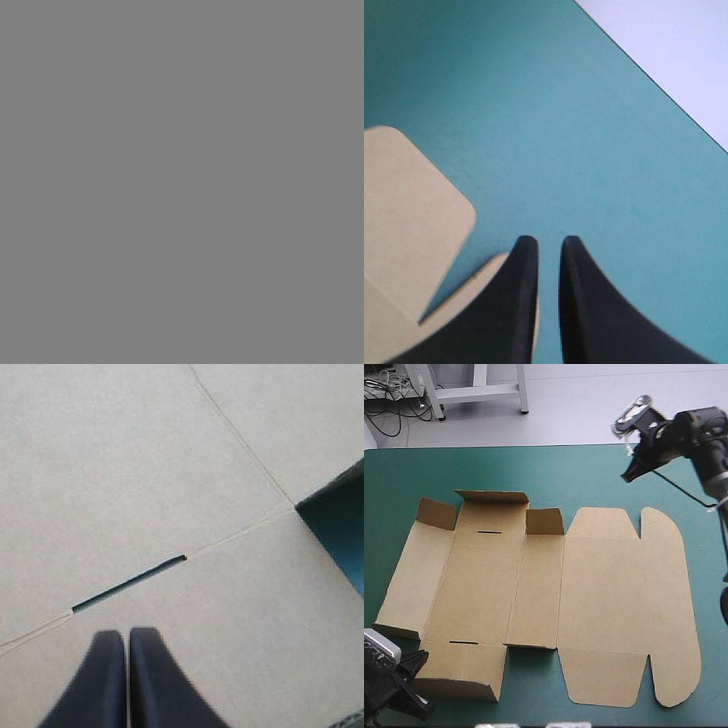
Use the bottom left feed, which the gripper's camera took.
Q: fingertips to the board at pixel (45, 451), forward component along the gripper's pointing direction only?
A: 171 mm
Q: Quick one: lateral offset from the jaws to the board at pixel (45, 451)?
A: left by 37 mm
